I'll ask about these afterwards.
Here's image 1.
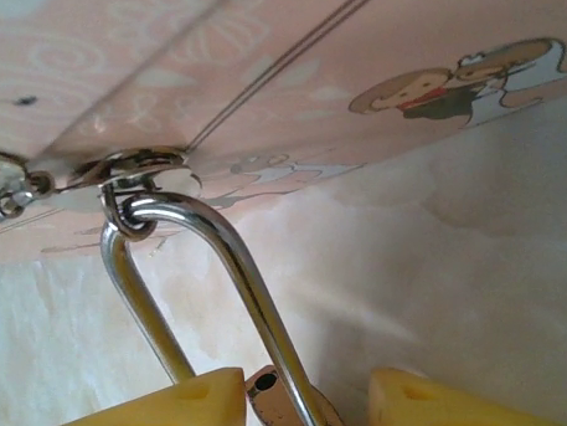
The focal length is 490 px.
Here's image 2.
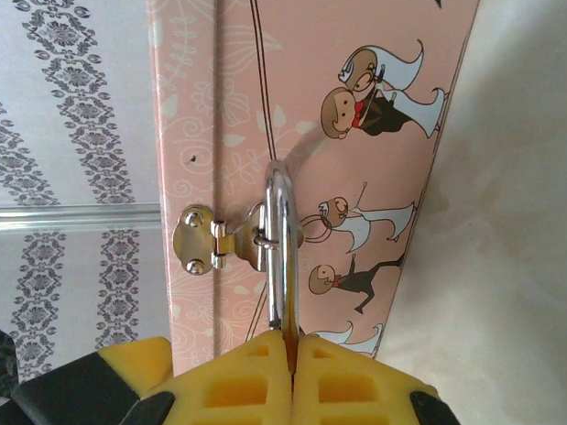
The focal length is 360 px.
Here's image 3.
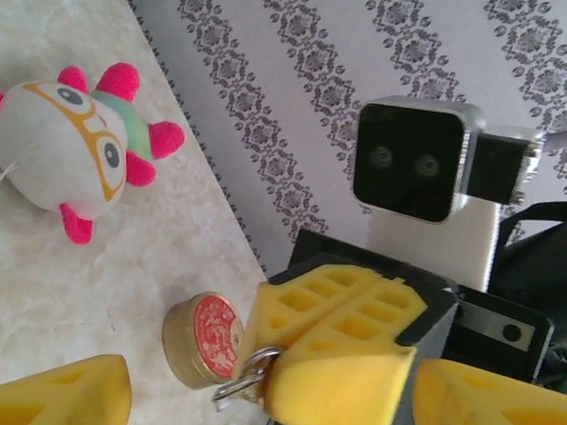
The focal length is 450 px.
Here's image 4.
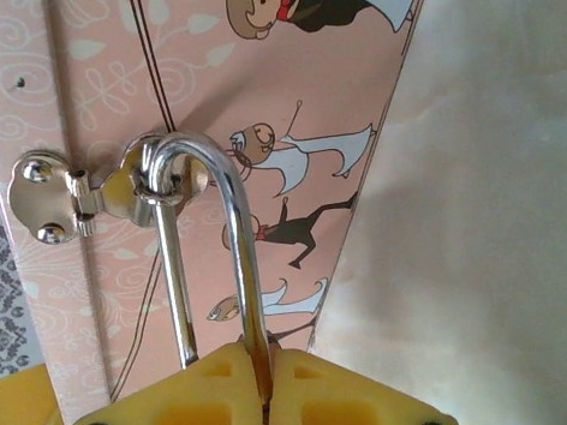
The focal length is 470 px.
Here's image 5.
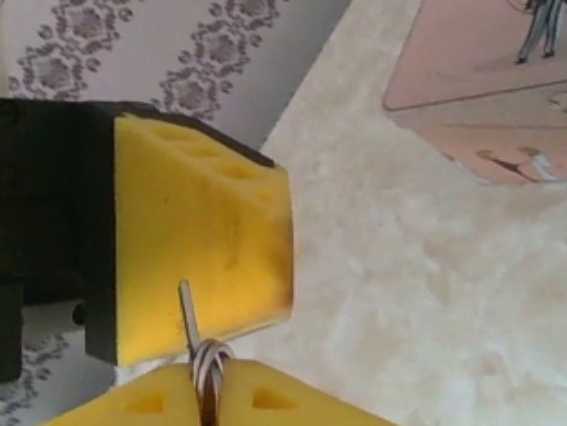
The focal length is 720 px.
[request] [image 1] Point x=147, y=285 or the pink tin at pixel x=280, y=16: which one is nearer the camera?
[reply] pink tin at pixel x=280, y=16
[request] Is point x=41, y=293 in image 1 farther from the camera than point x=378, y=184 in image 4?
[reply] yes
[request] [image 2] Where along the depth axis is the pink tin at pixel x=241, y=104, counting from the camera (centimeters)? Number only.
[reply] 10.2
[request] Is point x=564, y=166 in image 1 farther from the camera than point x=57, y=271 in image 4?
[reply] no
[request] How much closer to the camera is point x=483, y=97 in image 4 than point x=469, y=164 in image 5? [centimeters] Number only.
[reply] 35.4
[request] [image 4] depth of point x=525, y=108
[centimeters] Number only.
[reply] 7.9
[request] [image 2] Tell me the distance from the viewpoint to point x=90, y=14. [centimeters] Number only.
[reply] 39.0
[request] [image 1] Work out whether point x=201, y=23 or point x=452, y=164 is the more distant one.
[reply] point x=452, y=164
